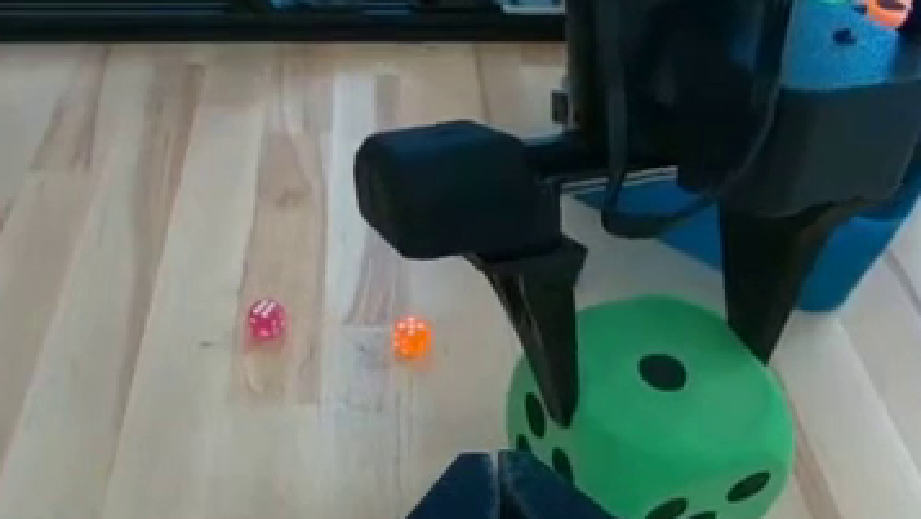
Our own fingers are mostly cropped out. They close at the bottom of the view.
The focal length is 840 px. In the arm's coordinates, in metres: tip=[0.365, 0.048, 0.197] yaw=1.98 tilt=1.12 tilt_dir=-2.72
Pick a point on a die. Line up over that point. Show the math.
Die: pixel (674, 435)
Going straight down, the gripper lands: below the image
Error right in the image ≈ 0.065 m
Error up in the image ≈ 0.106 m
Image right, in the arm's axes = (cos(yaw), sin(yaw)) = (cos(1.98), sin(1.98)) = (-0.398, 0.917)
Image up, in the arm's axes = (-sin(yaw), cos(yaw)) = (-0.917, -0.398)
Move = error right × image right + error up × image up = 0.065 × (-0.398, 0.917) + 0.106 × (-0.917, -0.398) = (-0.123, 0.017) m
New position = tip + move = (0.365, 0.048) + (-0.123, 0.017) = (0.242, 0.065) m
Distance to move = √((-0.123)² + 0.017²) = 0.124 m
Lined up before moving (within 0.02 m)? 0.124 ≥ 0.02, so no
